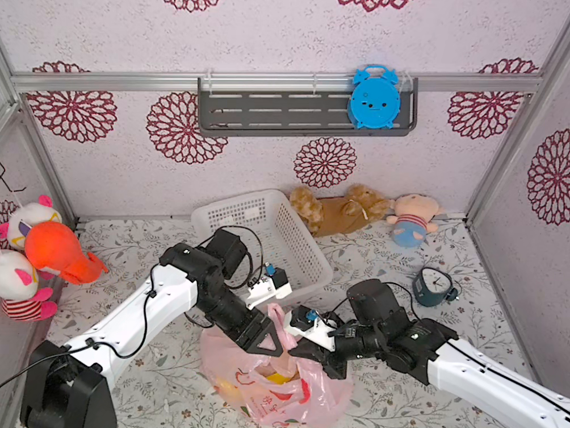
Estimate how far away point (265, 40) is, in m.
0.899
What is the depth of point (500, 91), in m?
0.994
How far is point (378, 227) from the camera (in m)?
1.214
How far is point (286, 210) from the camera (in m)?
1.131
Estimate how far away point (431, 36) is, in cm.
89.5
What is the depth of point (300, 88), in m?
0.943
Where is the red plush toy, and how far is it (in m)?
(58, 248), 0.894 m
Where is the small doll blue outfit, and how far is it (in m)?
(413, 219), 1.142 m
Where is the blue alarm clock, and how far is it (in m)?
(374, 94), 0.917 m
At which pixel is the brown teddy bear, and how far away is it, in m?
(353, 212), 1.091 m
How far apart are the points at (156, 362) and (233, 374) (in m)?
0.245
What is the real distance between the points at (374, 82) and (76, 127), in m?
0.716
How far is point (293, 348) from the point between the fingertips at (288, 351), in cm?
2.5
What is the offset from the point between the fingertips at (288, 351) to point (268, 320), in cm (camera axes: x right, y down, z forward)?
-3.8, -6.8, -7.5
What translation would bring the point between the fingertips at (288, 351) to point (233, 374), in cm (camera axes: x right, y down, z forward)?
-10.0, 4.5, 1.2
